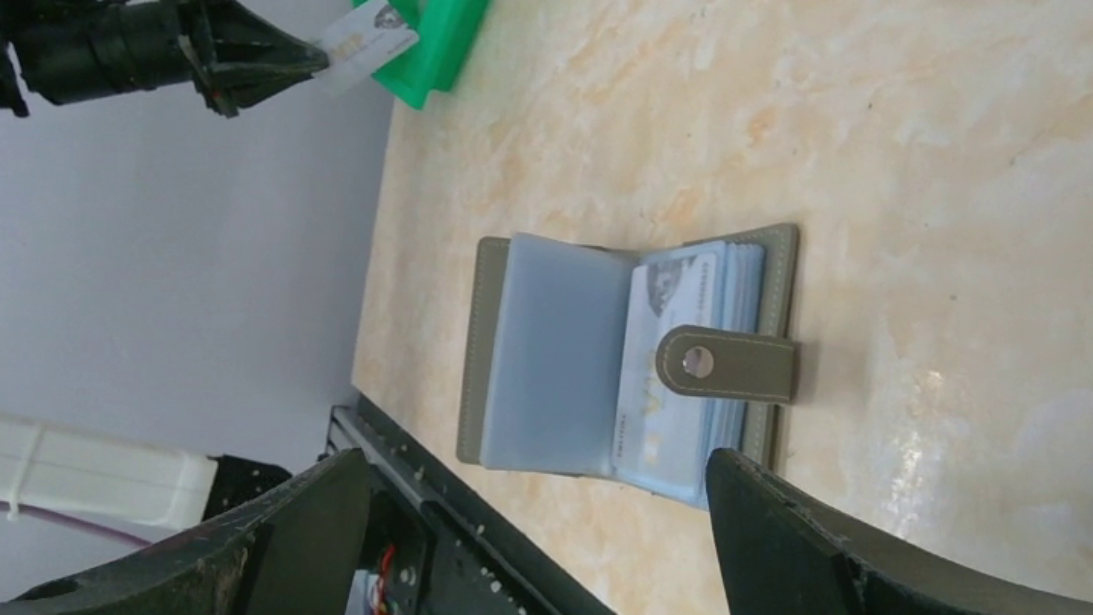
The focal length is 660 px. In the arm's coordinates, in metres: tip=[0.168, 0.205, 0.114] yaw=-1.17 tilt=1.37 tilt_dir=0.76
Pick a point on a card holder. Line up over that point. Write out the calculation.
Card holder: at (717, 363)
Where the gripper would land: (838, 488)
Gap right in the picture ~ -0.008 m
Gap up in the picture ~ 0.036 m
Picture right, in the arm's axes = (cos(yaw), sin(yaw)) = (cos(-1.17), sin(-1.17)) = (0.390, -0.921)
Picture up, in the arm's axes = (-sin(yaw), cos(yaw)) = (0.921, 0.390)
Move = gap right * picture right + gap up * picture up = -0.008 * (0.390, -0.921) + 0.036 * (0.921, 0.390) = (0.030, 0.021) m
Goal = tip + move = (0.168, 0.205) + (0.030, 0.021) = (0.198, 0.226) m
Distance to move = sqrt(0.030**2 + 0.021**2) = 0.037 m
Lined up to begin with (within 0.02 m)? 0.037 >= 0.02, so no
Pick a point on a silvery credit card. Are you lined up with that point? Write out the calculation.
Silvery credit card: at (659, 439)
Where the gripper would land: (838, 488)
Gap right in the picture ~ -0.066 m
Gap up in the picture ~ 0.025 m
Picture right, in the arm's axes = (cos(yaw), sin(yaw)) = (cos(-1.17), sin(-1.17)) = (0.390, -0.921)
Picture up, in the arm's axes = (-sin(yaw), cos(yaw)) = (0.921, 0.390)
Move = gap right * picture right + gap up * picture up = -0.066 * (0.390, -0.921) + 0.025 * (0.921, 0.390) = (-0.003, 0.071) m
Goal = tip + move = (0.168, 0.205) + (-0.003, 0.071) = (0.165, 0.276) m
Distance to move = sqrt((-0.003)**2 + 0.071**2) = 0.071 m
Lined up (within 0.02 m)? 0.071 >= 0.02, so no
